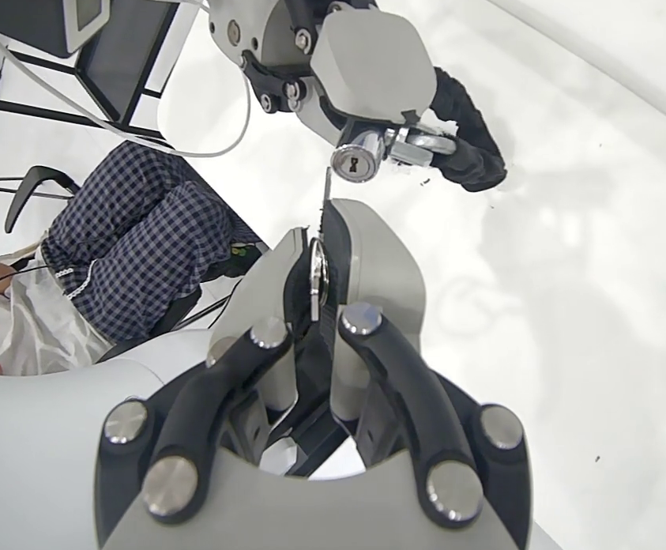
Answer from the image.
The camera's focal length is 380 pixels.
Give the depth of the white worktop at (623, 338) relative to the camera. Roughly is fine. 14 in
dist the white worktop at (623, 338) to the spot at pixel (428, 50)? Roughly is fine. 14 in
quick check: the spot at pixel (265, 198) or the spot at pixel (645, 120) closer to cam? the spot at pixel (645, 120)
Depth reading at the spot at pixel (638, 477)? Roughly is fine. 15 in
